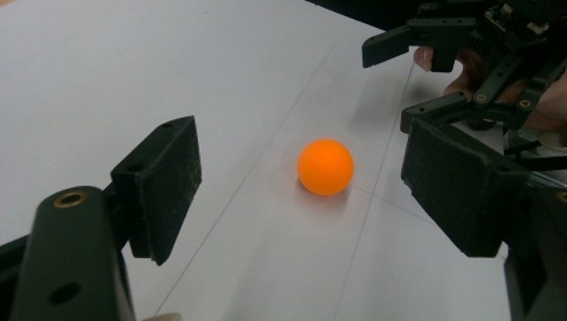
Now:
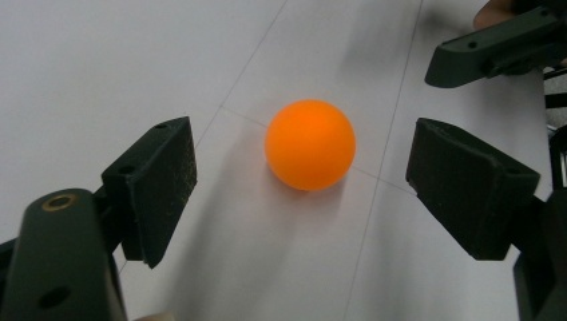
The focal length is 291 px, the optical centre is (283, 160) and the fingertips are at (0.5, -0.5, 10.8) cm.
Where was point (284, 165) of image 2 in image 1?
[308, 177]
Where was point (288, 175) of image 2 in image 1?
[311, 184]
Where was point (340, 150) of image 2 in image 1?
[344, 167]
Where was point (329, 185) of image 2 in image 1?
[337, 191]
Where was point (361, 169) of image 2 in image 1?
[360, 188]
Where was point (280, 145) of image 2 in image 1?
[307, 163]
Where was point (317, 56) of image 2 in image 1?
[333, 114]
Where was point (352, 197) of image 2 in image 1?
[354, 205]
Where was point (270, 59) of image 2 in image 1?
[301, 115]
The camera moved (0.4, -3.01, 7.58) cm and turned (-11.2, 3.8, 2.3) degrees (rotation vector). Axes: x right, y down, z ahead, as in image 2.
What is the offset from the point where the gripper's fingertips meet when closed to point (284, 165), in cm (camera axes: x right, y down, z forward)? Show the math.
In image 1: (308, 177)
Lens distortion: small
Corrected for the turn = (308, 177) rotated by (11.2, -3.8, -2.3) degrees = (288, 119)
Parallax in y = 119 - 165 = -46 px
Pixels from centre = 119 - 160 = -41 px
Depth = (focal length * move down - pixels from centre * move ahead) / parallax = (291 * (-3.01) - (-41) * 7.58) / (-46) = (-875.91 - (-310.78)) / (-46) = -565.13 / (-46) = 12.3 cm
Right of the camera = (x - centre x) * depth / focal length = (284 - 283) * 12.3 / 291 = 0.0 cm
Down from the camera = (y - centre y) * depth / focal length = (165 - 160) * 12.3 / 291 = 0.2 cm
Offset = (right, down, depth) - fingertips = (0.0, 0.2, 12.3) - (0.5, -0.5, 10.8) = (-0.5, 0.7, 1.5) cm
Is that point where the fingertips would close? maybe
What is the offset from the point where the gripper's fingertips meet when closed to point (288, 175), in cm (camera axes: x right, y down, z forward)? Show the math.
In image 1: (311, 184)
Lens distortion: small
Corrected for the turn = (311, 184) rotated by (11.2, -3.8, -2.3) degrees = (291, 126)
Parallax in y = 126 - 175 = -49 px
Pixels from centre = 126 - 160 = -34 px
Depth = (focal length * move down - pixels from centre * move ahead) / parallax = (291 * (-3.01) - (-34) * 7.58) / (-49) = (-875.91 - (-257.72)) / (-49) = -618.19 / (-49) = 12.6 cm
Right of the camera = (x - centre x) * depth / focal length = (288 - 283) * 12.6 / 291 = 0.2 cm
Down from the camera = (y - centre y) * depth / focal length = (175 - 160) * 12.6 / 291 = 0.6 cm
Offset = (right, down, depth) - fingertips = (0.2, 0.6, 12.6) - (0.5, -0.5, 10.8) = (-0.3, 1.1, 1.8) cm
Is that point where the fingertips would close? maybe
